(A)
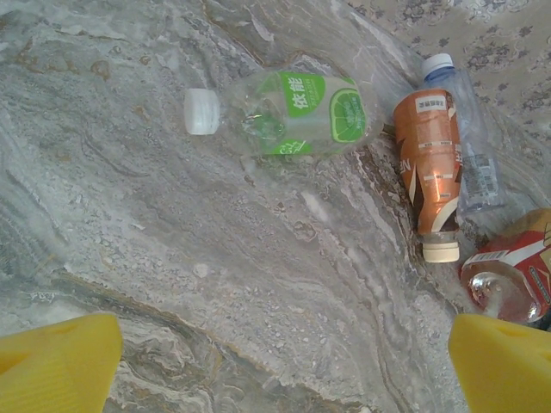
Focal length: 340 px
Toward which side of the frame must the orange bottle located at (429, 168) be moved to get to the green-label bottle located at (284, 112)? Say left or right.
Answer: Left
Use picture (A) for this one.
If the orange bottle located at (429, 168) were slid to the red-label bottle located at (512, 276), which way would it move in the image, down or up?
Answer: Down
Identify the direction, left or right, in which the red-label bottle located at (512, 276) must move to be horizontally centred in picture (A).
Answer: Left
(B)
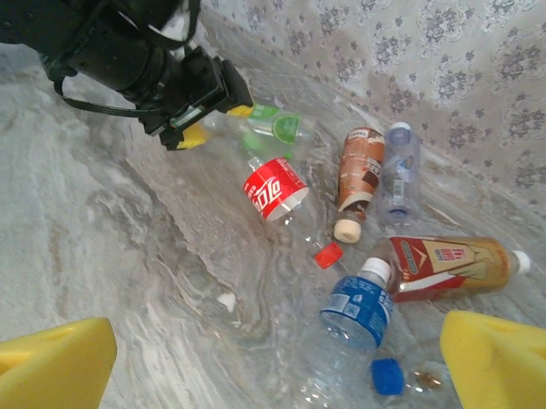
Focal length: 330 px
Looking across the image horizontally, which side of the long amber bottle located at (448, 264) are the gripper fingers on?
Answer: Left
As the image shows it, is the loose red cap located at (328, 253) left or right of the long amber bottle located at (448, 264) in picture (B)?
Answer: Left
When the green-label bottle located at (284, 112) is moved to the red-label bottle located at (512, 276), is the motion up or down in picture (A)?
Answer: Down
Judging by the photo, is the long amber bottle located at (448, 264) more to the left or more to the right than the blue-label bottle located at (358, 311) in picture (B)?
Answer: Right
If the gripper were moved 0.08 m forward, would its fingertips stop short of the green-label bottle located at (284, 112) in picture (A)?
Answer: Yes
